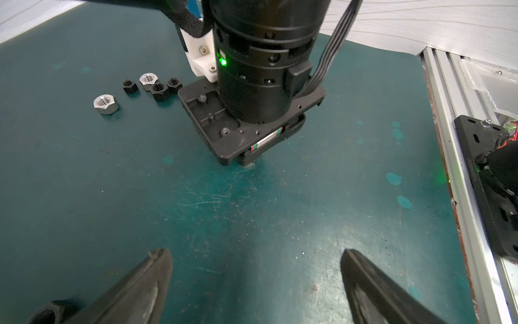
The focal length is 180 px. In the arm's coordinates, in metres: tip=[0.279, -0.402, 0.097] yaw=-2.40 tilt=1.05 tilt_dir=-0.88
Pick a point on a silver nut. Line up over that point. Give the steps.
Silver nut: pixel (106, 104)
Spot straight below the gripper: (248, 269)
Gap right in the picture ≈ -0.188 m
Gap up in the picture ≈ 0.172 m
Picture right, in the arm's axes = (cos(yaw), sin(yaw)) = (cos(-2.40), sin(-2.40)) = (-0.737, -0.675)
Picture up, in the arm's axes = (-sin(yaw), cos(yaw)) = (0.675, -0.737)
Move = gap right × picture right + gap up × picture up = -0.188 × (-0.737, -0.675) + 0.172 × (0.675, -0.737) = (0.255, 0.000) m
Target = tip + move = (0.279, -0.402) + (0.255, 0.000) = (0.534, -0.402) m
Distance to move = √(0.255² + 0.000²) = 0.255 m
Lined up before the move (within 0.02 m)? 0.255 ≥ 0.02, so no
